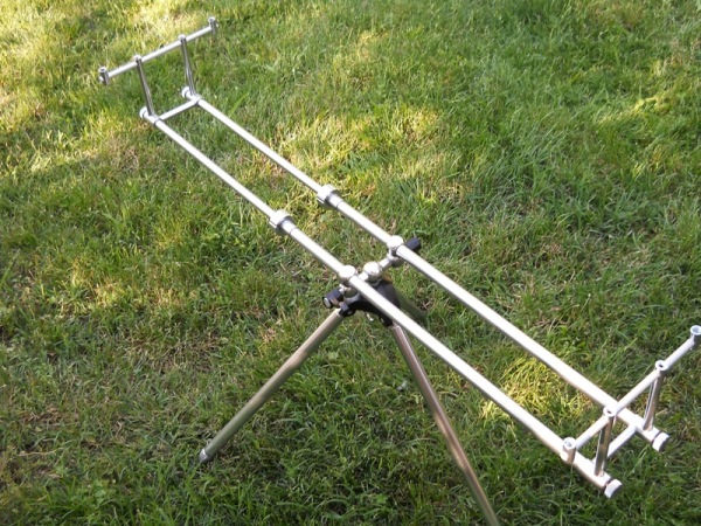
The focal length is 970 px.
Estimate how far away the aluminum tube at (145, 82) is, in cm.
210.0
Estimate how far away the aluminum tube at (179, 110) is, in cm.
217.3
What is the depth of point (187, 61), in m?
2.139
